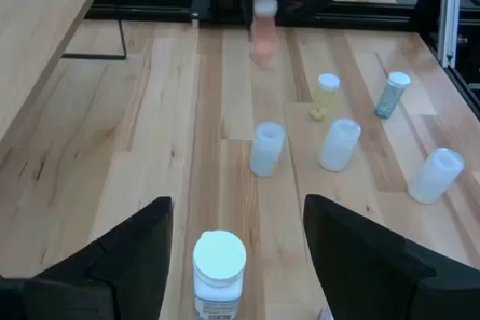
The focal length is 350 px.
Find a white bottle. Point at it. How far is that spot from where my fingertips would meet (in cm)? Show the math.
Where the fingertips would meet: pixel (238, 212), depth: about 11.0 cm
White bottle: pixel (218, 250), depth: about 25.9 cm
Ahead = object depth - fingertip depth = 25.9 - 11.0 = 14.9 cm
Right of the fingertips: about -0.1 cm
Down from the fingertips: about 5.5 cm
Distance = sqrt(ahead^2 + right^2 + down^2) = sqrt(14.9^2 + (-0.1)^2 + 5.5^2) = 15.9 cm
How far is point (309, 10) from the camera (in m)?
0.629
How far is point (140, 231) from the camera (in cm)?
7.9
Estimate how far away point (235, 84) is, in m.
0.533
